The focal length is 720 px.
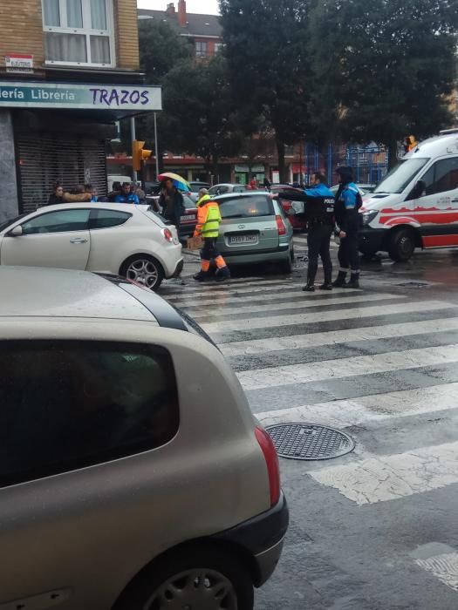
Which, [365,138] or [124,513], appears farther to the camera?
[365,138]

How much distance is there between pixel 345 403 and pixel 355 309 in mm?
4119

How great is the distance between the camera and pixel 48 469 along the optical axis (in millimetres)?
2457

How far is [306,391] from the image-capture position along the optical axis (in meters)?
6.30

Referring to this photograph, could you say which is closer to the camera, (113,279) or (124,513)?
(124,513)

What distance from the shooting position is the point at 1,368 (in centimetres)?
243

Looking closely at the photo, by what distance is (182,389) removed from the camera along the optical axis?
2.68 meters

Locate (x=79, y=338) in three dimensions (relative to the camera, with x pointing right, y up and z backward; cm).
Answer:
(-53, -12, -254)

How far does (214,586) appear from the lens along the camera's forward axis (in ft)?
8.77

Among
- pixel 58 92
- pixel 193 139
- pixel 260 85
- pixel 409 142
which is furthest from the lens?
pixel 193 139

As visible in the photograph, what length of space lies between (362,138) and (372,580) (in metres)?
31.9

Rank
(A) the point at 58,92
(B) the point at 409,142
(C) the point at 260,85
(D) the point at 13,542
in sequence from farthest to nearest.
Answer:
(C) the point at 260,85
(B) the point at 409,142
(A) the point at 58,92
(D) the point at 13,542

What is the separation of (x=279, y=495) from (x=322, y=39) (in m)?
33.0

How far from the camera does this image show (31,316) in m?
2.55

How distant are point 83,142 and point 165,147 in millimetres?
34297

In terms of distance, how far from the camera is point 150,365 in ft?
8.73

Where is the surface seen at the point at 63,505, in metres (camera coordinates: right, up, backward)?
(-0.56, -0.67, -2.41)

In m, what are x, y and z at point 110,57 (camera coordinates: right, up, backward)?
(-3.18, 6.66, -19.31)

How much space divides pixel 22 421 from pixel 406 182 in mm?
14164

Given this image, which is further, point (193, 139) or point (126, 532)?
point (193, 139)

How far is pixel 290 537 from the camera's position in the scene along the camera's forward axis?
386 centimetres

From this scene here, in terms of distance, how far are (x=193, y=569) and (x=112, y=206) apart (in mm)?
9774

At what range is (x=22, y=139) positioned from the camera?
60.8ft
